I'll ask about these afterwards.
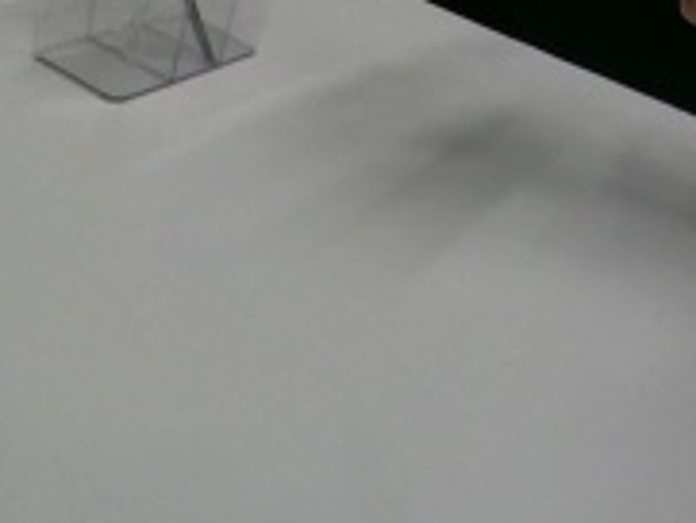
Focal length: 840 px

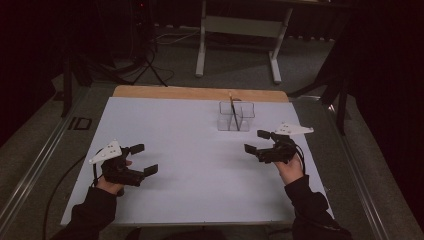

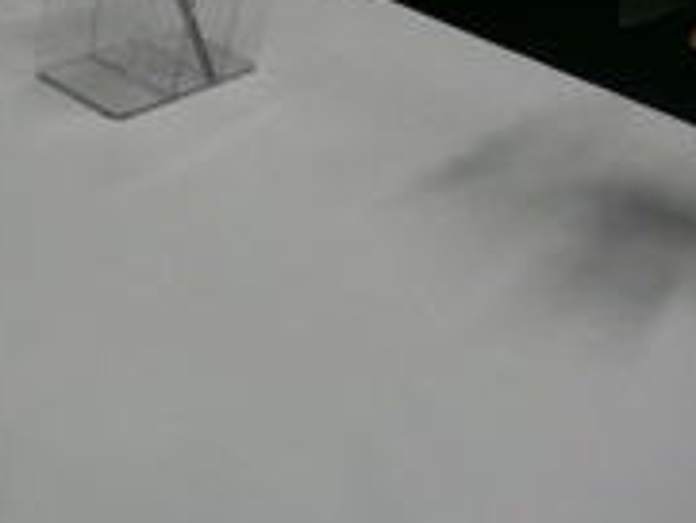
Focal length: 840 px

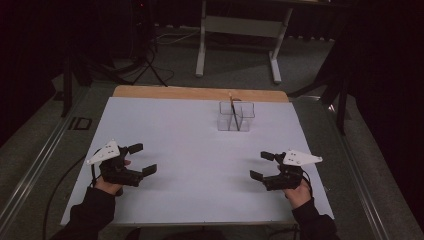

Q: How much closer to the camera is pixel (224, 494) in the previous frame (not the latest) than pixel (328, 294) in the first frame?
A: 7.9cm
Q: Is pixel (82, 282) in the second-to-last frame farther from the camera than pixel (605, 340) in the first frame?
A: no
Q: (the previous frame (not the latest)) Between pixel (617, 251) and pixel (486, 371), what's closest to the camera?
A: pixel (486, 371)
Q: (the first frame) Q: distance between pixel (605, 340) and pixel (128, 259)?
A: 19.1cm
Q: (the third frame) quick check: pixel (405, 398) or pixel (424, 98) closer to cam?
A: pixel (405, 398)
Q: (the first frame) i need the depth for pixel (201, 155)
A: 36.6cm
